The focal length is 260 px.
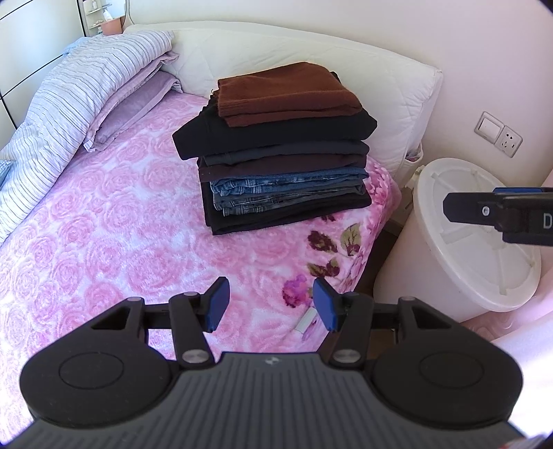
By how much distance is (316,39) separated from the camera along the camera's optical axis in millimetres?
629

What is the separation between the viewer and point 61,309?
43.5 cm

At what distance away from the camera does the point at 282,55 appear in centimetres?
67.8

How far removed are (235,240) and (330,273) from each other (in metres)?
0.22

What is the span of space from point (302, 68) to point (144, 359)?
686mm

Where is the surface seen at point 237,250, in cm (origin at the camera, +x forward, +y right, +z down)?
(54.2, -7.4, 6.3)

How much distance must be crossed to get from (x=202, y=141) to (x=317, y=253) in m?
0.32

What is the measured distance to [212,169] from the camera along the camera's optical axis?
1.590 feet

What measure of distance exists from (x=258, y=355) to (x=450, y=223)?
2.196 ft

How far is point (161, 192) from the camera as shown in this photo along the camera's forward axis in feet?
2.15

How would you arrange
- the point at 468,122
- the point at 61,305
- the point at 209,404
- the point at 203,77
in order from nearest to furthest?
1. the point at 209,404
2. the point at 61,305
3. the point at 468,122
4. the point at 203,77

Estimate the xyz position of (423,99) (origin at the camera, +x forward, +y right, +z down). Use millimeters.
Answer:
(574, 424, -341)

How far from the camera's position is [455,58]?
512 millimetres

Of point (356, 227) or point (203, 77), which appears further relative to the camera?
point (203, 77)

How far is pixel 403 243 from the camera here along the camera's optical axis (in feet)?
2.46

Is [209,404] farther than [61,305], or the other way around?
[61,305]

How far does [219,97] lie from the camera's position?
0.47 meters

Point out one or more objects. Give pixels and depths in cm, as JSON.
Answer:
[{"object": "white round tub", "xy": [459, 241], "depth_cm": 51.8}, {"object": "white headboard cushion", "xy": [345, 65], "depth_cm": 60.4}, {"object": "pink floral blanket", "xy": [103, 225], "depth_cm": 58.5}]
